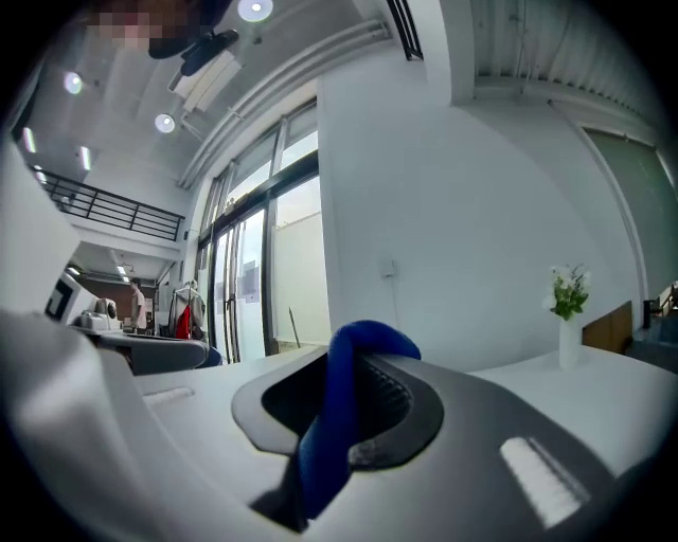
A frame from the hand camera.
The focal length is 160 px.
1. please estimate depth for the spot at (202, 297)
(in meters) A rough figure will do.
2.39 m
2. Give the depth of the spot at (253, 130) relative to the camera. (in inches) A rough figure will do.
91 in
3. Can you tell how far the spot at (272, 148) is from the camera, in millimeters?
2243 mm
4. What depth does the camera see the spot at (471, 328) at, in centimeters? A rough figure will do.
60 cm
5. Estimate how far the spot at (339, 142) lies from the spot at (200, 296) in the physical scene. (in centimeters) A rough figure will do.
300 cm
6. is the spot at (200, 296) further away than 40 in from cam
Yes
